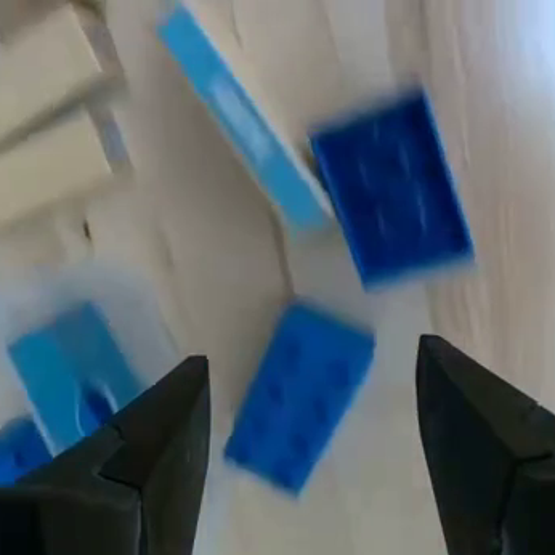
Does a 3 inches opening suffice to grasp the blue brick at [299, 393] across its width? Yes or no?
yes
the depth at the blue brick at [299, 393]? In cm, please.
17.8 centimeters
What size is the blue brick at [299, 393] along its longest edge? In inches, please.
2.6 inches
